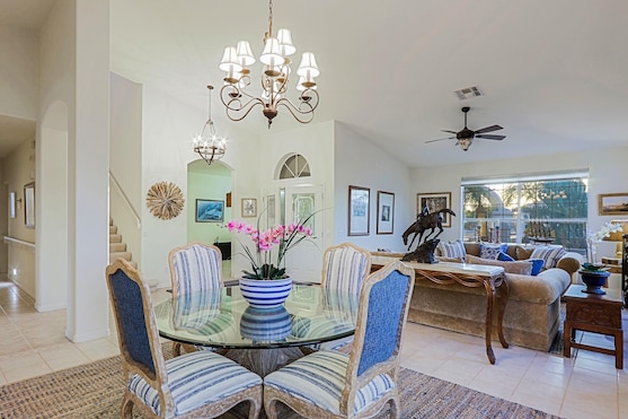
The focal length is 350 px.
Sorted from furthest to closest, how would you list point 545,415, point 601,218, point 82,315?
point 601,218
point 82,315
point 545,415

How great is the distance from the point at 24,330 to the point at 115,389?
215cm

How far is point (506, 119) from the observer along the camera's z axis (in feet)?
18.3

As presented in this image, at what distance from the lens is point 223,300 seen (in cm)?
251

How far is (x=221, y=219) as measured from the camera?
10170 mm

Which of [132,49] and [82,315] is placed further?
[132,49]

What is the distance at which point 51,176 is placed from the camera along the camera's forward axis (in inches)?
185

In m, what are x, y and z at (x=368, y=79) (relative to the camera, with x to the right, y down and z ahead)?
(0.76, -1.81, 5.01)

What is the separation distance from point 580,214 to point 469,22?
526 cm

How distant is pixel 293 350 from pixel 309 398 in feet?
2.51

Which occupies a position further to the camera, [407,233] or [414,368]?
[407,233]

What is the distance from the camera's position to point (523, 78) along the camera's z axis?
4371 mm

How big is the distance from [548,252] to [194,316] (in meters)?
6.40

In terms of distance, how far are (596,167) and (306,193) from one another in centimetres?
534

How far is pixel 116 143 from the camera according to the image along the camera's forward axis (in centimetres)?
675

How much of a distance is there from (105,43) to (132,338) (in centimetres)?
335

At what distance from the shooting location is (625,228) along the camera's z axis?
15.3ft

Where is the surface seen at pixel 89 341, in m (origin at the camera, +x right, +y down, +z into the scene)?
(-2.23, 1.31, 3.45)

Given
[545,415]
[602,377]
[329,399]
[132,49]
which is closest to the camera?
[329,399]

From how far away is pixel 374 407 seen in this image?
1640mm

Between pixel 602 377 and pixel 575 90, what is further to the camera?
pixel 575 90

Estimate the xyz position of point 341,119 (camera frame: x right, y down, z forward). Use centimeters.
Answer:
(49, -163, 646)

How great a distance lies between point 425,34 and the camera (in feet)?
12.8
